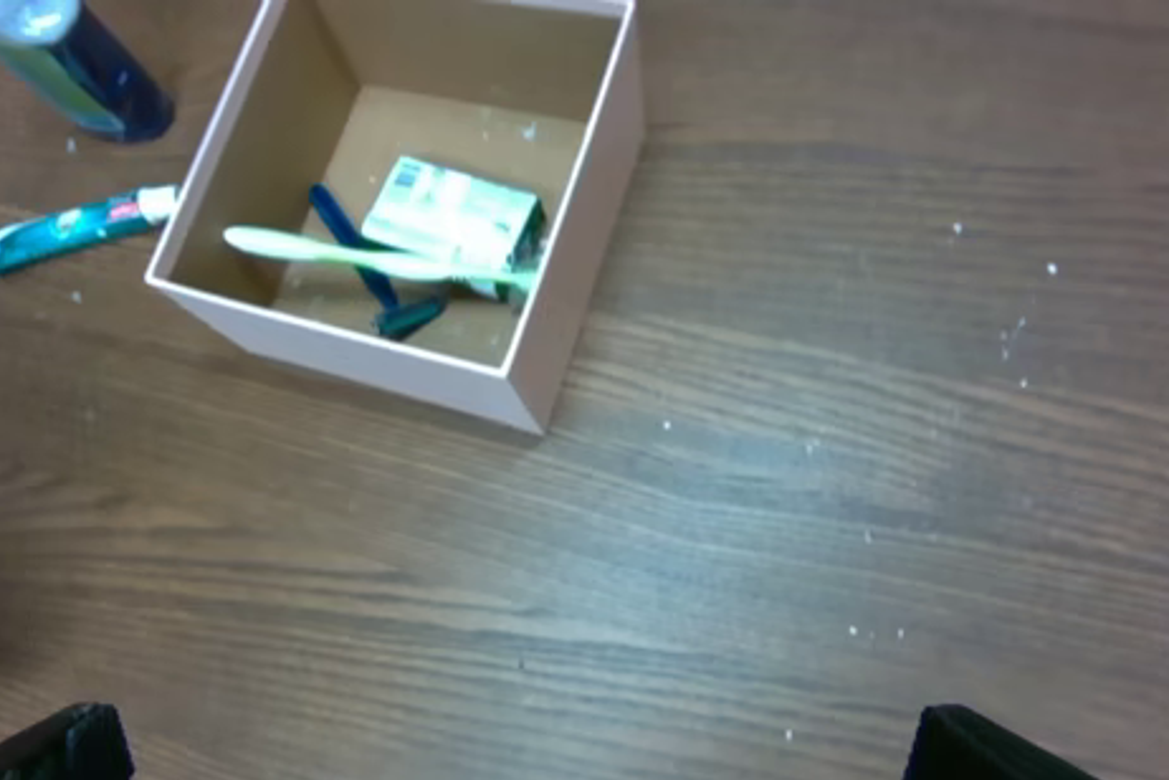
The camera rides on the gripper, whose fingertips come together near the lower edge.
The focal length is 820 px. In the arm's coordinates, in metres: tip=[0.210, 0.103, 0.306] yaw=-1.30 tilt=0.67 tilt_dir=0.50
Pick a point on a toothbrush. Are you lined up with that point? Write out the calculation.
Toothbrush: at (261, 241)
Where the gripper would land, going straight down: (624, 668)
Offset right in the picture ≈ -0.179 m
Offset up in the picture ≈ 0.214 m
Picture right, in the arm's axes = (cos(yaw), sin(yaw)) = (cos(-1.30), sin(-1.30)) = (0.267, -0.964)
Picture up, in the arm's axes = (-sin(yaw), cos(yaw)) = (0.964, 0.267)
Move = offset right × picture right + offset up × picture up = -0.179 × (0.267, -0.964) + 0.214 × (0.964, 0.267) = (0.159, 0.230) m
New position = tip + move = (0.210, 0.103) + (0.159, 0.230) = (0.369, 0.333) m
Distance to move = √(0.159² + 0.230²) = 0.280 m
Lined up (within 0.02 m)? 0.280 ≥ 0.02, so no
